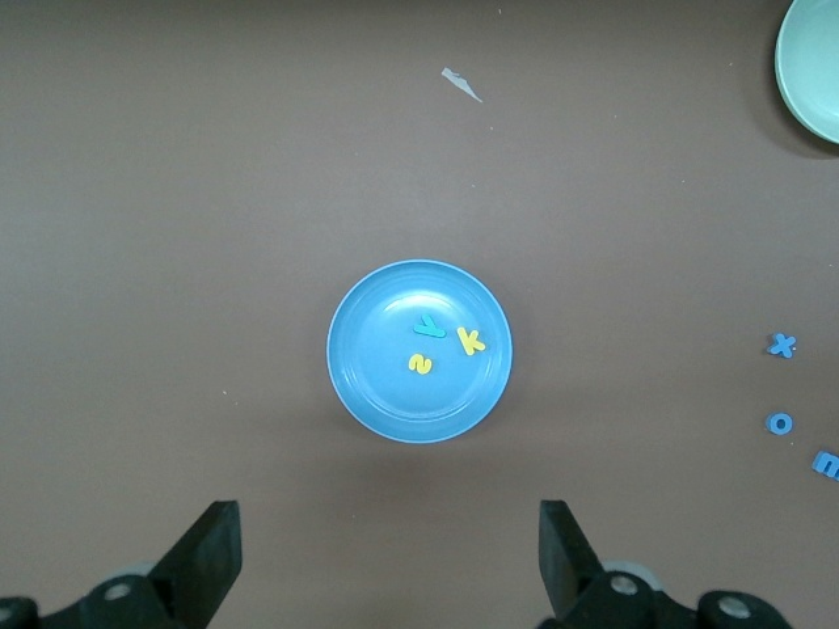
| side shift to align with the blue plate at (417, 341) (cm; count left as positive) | -0.3 |
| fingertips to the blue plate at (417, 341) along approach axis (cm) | 39.5 |
